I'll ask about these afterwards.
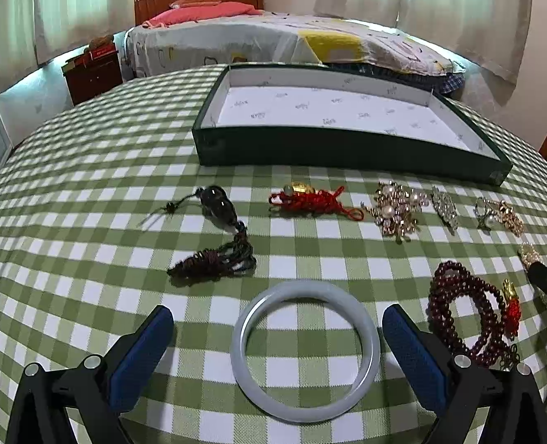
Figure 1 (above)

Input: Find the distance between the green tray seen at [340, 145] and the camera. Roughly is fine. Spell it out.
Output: one hundred eighty-three millimetres
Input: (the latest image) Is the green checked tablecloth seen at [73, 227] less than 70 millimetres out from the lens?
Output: no
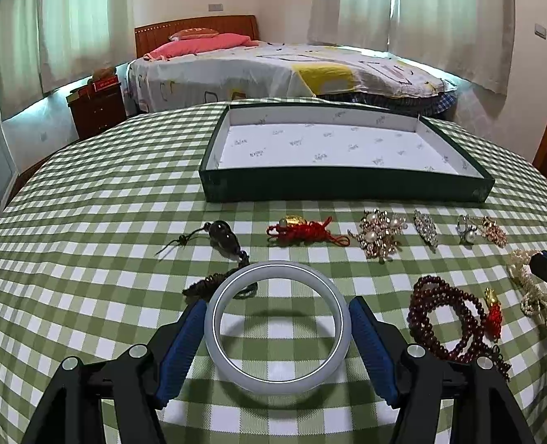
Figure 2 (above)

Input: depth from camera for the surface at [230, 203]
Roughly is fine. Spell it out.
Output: two hundred thirty-one millimetres
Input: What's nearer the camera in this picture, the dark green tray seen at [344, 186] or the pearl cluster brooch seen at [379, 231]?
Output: the pearl cluster brooch
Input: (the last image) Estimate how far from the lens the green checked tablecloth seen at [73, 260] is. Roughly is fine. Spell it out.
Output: one hundred seventy-eight millimetres
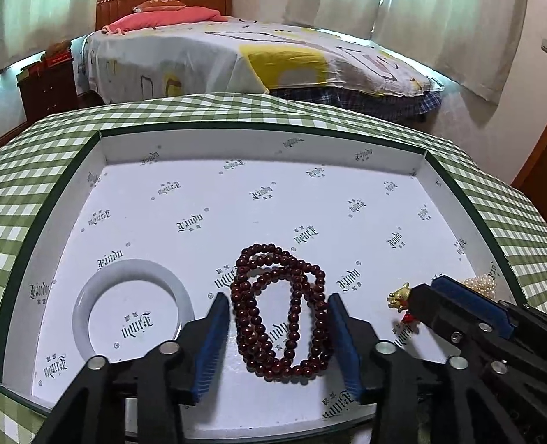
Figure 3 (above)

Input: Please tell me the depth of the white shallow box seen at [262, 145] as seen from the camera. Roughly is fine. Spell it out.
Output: two hundred fourteen millimetres
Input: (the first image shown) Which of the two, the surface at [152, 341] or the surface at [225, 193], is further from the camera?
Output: the surface at [225, 193]
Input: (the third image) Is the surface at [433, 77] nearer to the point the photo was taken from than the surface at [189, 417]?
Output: no
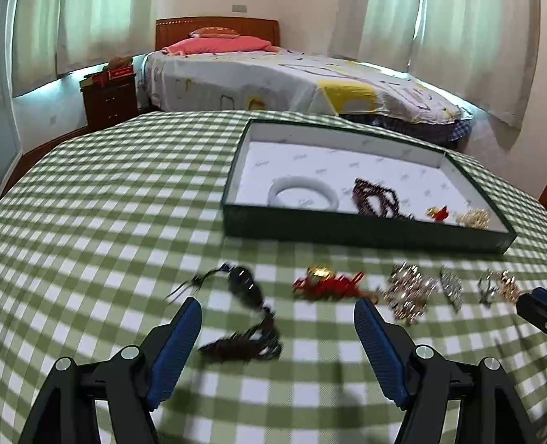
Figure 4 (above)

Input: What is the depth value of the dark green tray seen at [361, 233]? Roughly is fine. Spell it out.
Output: one hundred ninety-nine millimetres
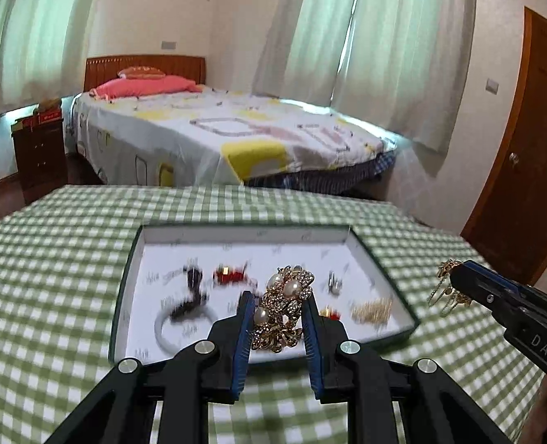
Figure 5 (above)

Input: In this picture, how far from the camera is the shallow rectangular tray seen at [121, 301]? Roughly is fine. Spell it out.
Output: two hundred fourteen millimetres
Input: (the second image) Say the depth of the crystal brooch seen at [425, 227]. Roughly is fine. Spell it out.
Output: one hundred ninety-nine millimetres
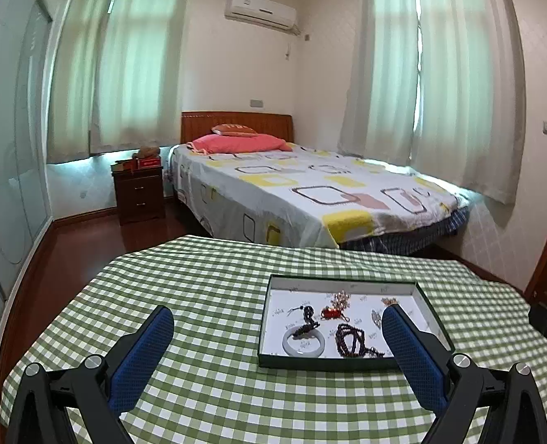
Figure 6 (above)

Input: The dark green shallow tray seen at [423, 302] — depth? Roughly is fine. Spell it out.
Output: four hundred forty-one millimetres
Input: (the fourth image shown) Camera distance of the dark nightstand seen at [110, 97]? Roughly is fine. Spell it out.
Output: one thousand five hundred millimetres
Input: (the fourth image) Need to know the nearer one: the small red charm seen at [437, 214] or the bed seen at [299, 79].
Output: the small red charm
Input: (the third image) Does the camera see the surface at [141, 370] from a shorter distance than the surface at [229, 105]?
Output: yes
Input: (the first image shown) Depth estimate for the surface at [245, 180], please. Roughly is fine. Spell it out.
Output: one hundred eighty-seven millimetres
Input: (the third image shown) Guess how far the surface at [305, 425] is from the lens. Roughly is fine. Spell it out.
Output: eighty-eight millimetres
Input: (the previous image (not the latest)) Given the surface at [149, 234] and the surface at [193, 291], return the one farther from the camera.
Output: the surface at [149, 234]
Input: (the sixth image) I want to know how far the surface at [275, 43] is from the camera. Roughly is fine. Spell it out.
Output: two thousand five hundred twenty millimetres
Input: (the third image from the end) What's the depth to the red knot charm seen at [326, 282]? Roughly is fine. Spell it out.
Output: one hundred sixty-seven millimetres
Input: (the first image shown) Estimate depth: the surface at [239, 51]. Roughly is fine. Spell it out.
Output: six hundred eleven millimetres
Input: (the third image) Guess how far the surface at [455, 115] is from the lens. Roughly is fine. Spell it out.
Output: one thousand one hundred sixty-nine millimetres
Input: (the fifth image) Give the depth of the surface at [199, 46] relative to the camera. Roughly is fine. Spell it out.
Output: two thousand two hundred seventy-nine millimetres
